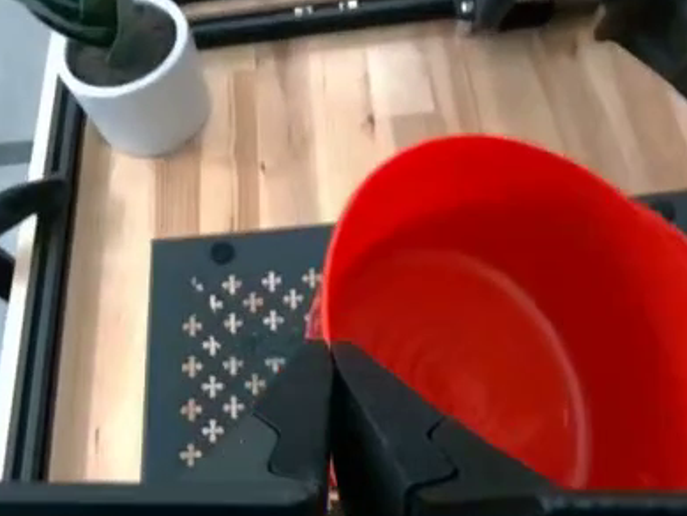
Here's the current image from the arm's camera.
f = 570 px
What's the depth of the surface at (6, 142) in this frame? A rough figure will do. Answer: 1505 mm
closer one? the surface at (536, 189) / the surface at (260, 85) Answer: the surface at (536, 189)
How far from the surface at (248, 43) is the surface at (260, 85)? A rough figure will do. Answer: 47 mm
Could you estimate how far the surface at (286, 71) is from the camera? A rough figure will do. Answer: 467 mm
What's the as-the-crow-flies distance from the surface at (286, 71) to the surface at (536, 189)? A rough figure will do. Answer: 344 mm
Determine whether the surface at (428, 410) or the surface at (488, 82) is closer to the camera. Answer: the surface at (428, 410)
